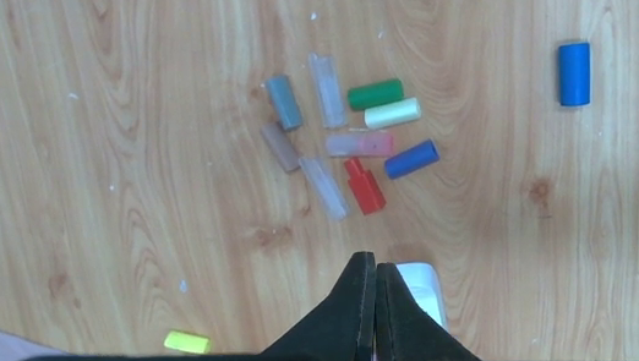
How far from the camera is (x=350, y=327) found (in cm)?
9.3

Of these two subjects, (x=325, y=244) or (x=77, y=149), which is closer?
(x=325, y=244)

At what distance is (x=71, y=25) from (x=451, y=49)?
240 mm

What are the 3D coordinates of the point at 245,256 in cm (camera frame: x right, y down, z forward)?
(-4.8, 5.1, 35.7)

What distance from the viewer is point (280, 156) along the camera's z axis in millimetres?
327

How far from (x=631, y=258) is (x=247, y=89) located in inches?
9.63

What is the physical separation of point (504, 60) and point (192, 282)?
0.251 metres

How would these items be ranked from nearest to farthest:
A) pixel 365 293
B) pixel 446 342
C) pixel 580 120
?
pixel 446 342 < pixel 365 293 < pixel 580 120

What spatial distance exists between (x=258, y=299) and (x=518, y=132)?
0.659 feet

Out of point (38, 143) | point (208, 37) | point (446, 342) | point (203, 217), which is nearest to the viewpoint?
point (446, 342)

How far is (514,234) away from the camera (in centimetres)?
29.7

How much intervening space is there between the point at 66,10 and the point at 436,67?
0.236 m

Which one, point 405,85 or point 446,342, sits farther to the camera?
point 405,85

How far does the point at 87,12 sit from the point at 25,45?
55 mm

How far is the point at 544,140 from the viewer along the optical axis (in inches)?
11.02

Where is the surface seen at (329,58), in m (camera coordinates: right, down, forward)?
(0.007, -0.069, 0.304)

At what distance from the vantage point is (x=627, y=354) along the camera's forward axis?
0.958ft

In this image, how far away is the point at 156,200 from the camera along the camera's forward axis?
1.209 feet

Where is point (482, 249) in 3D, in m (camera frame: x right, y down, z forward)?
(0.098, 0.041, 0.305)

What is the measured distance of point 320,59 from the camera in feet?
0.996

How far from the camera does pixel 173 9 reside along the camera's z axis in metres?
0.331

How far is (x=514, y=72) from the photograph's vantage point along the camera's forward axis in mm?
277

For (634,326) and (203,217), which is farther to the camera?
(203,217)
